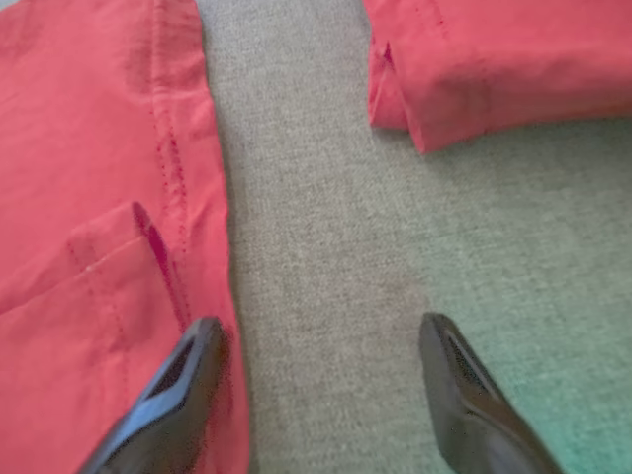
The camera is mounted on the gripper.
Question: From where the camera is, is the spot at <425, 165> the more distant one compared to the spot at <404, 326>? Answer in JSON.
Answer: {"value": true}

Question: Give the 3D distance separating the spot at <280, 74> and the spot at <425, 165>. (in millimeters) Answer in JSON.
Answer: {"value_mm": 61}

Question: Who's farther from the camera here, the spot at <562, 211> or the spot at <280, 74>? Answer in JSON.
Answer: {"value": "spot at <280, 74>"}

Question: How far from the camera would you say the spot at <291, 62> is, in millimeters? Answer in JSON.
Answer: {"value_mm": 163}

